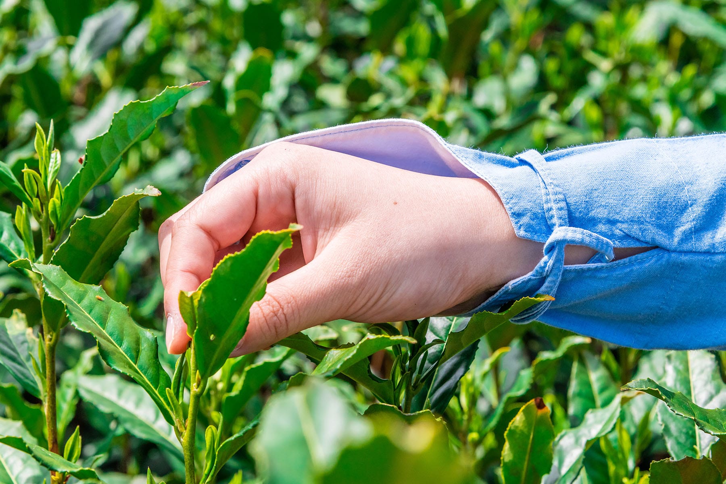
How wide is the plant stem seen at (x=50, y=350), so I know how far to open the claw?
0.3 centimeters

The plant stem seen at (x=50, y=350) to the tea leaf seen at (x=111, y=332), how far?
4.8 centimeters

Checking: how far is the tea leaf seen at (x=111, y=332) from my camera right now?
37.8 centimeters

Report the longest visible dimension of the tea leaf seen at (x=111, y=332).
7.4 centimeters

depth of the plant stem seen at (x=50, y=350)
41.2 centimeters

